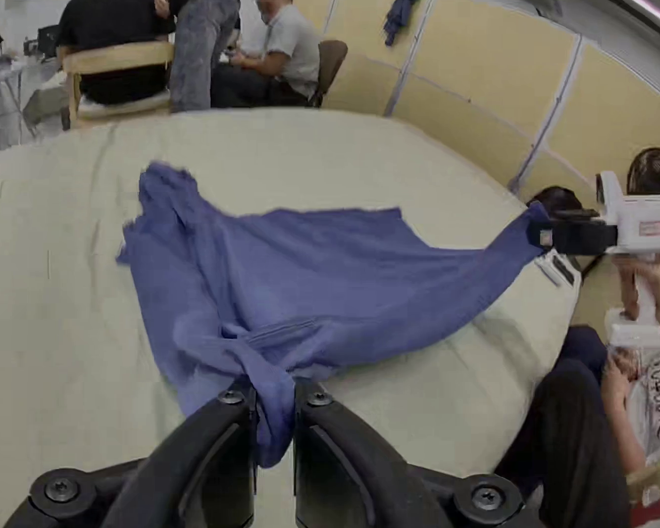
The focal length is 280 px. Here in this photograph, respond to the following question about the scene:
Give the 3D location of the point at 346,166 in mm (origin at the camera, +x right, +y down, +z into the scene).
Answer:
(49, -260, 724)

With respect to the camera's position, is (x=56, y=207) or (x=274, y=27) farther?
(x=274, y=27)

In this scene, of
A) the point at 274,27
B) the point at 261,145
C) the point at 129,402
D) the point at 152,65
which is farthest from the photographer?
the point at 274,27

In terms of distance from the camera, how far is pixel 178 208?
399mm

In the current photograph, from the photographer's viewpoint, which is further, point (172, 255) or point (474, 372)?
point (474, 372)

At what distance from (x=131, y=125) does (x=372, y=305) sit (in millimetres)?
816

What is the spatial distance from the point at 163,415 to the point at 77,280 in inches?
8.95

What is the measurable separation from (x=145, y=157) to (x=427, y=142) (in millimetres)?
1147

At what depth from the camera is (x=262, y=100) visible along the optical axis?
4.223ft

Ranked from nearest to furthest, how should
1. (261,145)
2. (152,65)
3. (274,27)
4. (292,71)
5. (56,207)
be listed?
(56,207) < (261,145) < (152,65) < (274,27) < (292,71)

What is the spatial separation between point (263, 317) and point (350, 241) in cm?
22.1

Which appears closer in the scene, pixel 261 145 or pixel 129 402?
pixel 129 402

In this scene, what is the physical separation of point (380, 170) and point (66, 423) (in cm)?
83.9

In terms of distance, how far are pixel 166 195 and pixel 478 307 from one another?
19.83 inches

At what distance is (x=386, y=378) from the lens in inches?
13.24

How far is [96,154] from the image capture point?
1.571 ft

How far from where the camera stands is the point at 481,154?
1402 mm

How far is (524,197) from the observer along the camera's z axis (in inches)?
50.02

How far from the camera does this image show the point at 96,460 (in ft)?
0.530

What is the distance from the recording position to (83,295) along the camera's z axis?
26.8cm

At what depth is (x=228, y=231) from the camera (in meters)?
0.396

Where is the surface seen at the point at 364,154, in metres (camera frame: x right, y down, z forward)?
(0.114, -0.333, 0.823)

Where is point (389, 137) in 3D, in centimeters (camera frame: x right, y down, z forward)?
(25.2, -49.7, 104.3)
